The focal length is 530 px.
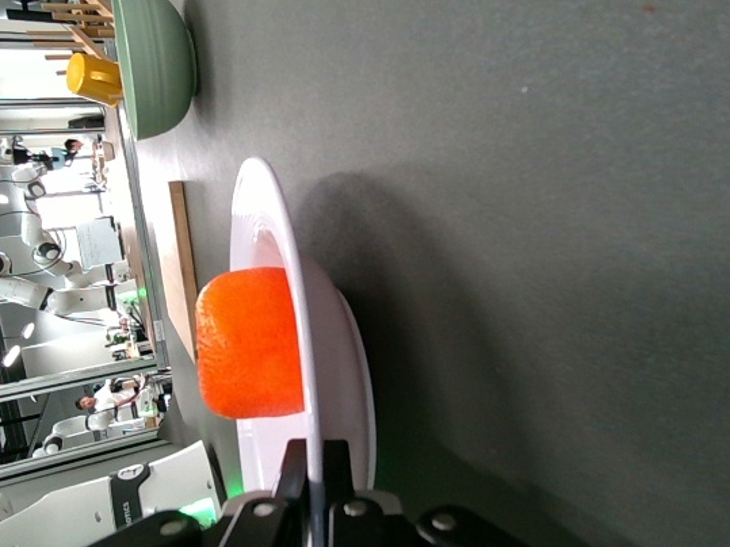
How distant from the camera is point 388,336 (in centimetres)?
19.8

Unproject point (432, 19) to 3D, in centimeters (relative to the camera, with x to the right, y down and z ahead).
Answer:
(1.9, -7.1, 15.0)

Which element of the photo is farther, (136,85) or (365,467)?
(136,85)

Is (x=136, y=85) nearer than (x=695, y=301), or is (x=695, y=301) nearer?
(x=695, y=301)

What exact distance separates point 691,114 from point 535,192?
38 millimetres

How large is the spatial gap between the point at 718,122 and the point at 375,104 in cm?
11.7

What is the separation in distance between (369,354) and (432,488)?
0.057 metres

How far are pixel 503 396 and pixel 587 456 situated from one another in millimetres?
28

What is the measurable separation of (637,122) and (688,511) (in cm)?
7.4

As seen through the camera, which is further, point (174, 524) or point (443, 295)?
point (443, 295)

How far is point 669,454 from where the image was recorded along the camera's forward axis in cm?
10.2

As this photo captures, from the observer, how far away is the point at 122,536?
0.107m

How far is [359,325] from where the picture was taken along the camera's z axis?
0.717 ft

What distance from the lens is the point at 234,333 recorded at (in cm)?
19.1

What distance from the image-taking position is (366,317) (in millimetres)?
213

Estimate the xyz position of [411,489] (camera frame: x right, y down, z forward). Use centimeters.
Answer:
(1.7, 8.2, 19.5)

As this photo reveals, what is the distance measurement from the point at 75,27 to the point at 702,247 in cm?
116.6

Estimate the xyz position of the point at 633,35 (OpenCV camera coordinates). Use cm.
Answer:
(4.9, -4.3, 9.9)

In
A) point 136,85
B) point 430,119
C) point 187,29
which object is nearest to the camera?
point 430,119

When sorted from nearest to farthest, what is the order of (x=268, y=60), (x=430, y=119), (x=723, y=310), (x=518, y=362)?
(x=723, y=310)
(x=518, y=362)
(x=430, y=119)
(x=268, y=60)

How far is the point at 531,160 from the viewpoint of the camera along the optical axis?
0.408 feet

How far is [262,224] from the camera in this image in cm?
22.5

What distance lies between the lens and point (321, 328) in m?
0.162
